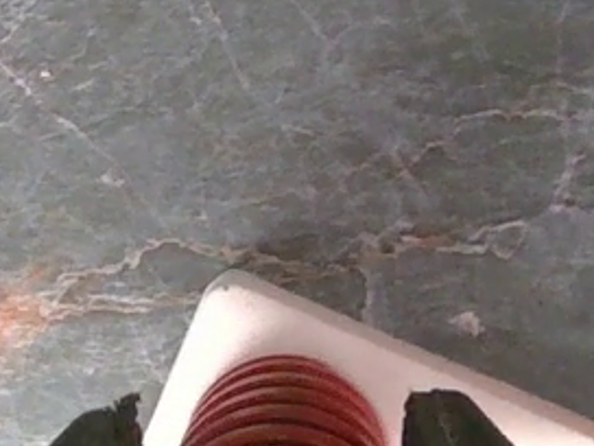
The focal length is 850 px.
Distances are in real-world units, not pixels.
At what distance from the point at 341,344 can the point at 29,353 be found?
0.05 meters

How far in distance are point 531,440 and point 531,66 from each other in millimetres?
59

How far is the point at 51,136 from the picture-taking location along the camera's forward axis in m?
0.14

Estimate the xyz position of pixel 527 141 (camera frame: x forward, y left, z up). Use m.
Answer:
(0.140, -0.037, 0.014)

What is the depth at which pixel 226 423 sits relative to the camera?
0.10 m

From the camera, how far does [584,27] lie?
139 millimetres

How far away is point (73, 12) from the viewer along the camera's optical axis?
137 millimetres

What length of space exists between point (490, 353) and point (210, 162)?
5.5 cm

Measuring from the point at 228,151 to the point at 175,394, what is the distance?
0.133ft

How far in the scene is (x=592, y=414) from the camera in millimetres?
144

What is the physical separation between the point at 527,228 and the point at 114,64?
7.3 centimetres

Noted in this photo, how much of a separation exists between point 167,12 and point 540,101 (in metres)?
0.06

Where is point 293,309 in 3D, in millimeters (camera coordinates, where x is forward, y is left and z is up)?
(139, 1, -14)

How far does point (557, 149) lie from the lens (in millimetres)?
140

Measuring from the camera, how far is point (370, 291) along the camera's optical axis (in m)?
0.14

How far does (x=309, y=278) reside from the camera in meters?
0.14

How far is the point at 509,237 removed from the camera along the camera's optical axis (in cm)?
14.2

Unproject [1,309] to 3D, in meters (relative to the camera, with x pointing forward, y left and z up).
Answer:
(0.141, 0.050, -0.014)
